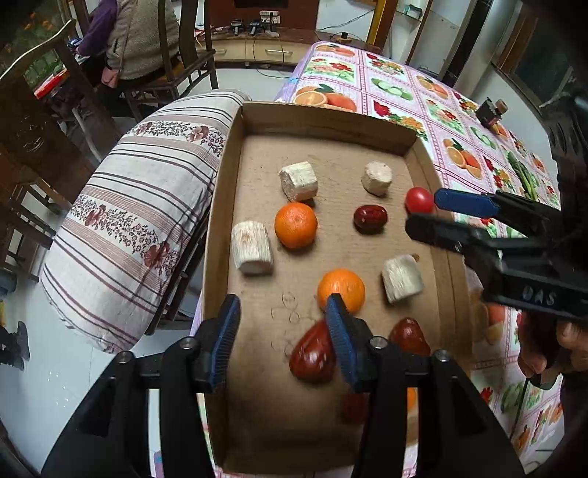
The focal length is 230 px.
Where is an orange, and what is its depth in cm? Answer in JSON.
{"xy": [294, 223], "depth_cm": 15.6}
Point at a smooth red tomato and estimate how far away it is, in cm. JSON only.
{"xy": [419, 199], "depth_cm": 18.8}
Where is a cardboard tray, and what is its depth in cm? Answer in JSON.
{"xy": [272, 422], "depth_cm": 12.8}
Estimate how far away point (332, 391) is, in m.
0.14
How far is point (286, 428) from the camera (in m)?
0.13
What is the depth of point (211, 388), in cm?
6.4
